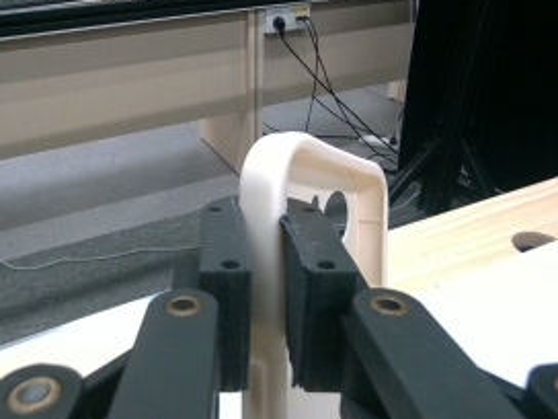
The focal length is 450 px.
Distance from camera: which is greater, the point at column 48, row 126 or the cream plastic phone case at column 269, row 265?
point at column 48, row 126

